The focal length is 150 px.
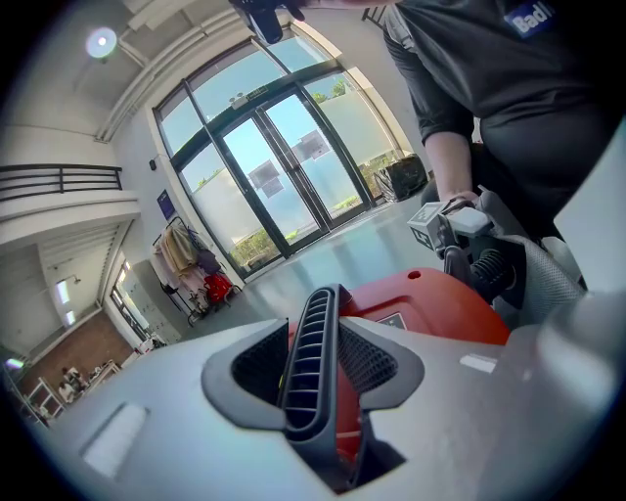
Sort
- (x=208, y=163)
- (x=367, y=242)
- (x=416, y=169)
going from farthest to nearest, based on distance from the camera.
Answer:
(x=208, y=163) → (x=416, y=169) → (x=367, y=242)

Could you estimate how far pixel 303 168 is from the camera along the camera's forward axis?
7.047ft

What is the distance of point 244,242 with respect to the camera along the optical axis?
94.38 inches

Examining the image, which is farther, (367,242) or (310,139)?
(310,139)

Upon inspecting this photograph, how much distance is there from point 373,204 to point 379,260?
157.5 cm

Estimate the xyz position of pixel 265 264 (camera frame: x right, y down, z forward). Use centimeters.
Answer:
(-81.0, 31.1, 248.7)

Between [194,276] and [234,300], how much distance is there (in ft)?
2.295

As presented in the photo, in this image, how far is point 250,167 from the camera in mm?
2085

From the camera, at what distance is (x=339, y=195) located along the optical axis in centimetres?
227.6

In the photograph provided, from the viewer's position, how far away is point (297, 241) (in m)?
2.401

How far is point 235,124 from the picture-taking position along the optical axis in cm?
186.1

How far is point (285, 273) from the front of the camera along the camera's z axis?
1876 millimetres

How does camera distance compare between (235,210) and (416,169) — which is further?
(235,210)

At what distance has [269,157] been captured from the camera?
2.055 meters

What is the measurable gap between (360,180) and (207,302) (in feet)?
10.058

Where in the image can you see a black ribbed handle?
(310, 322)

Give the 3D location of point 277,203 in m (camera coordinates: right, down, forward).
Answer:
(-0.553, -0.691, 2.252)

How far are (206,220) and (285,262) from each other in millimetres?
1591
